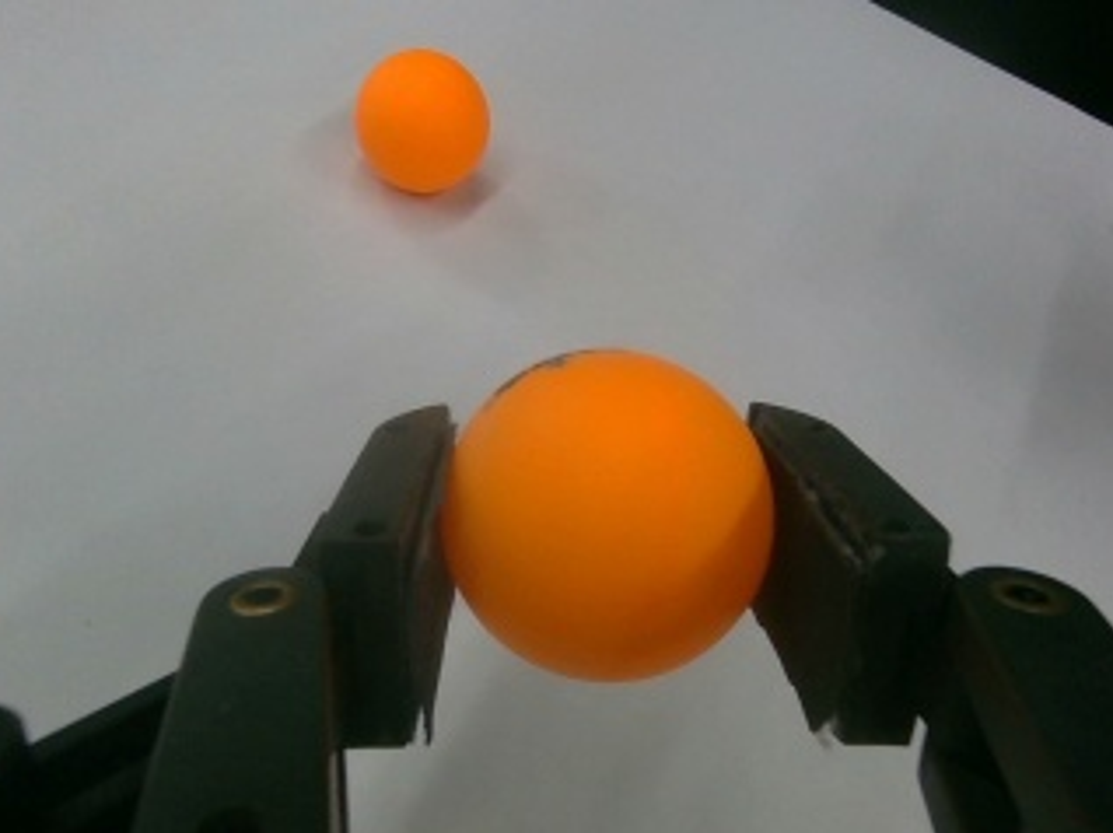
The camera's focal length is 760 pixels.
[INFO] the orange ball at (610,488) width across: 3 centimetres.
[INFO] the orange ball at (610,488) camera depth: 7 centimetres.
